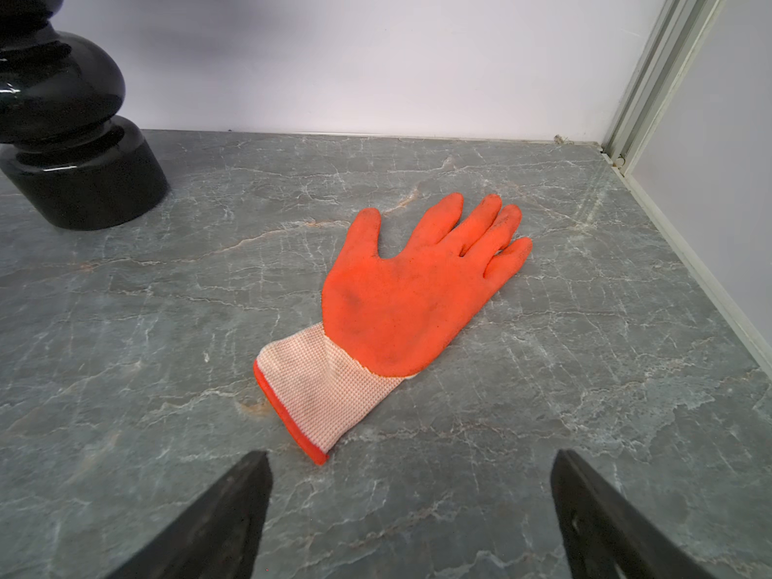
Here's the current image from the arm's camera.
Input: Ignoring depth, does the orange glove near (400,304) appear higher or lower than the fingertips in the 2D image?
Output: higher
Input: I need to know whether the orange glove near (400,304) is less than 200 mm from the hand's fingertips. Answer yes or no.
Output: yes
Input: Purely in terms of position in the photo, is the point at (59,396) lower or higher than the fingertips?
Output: higher
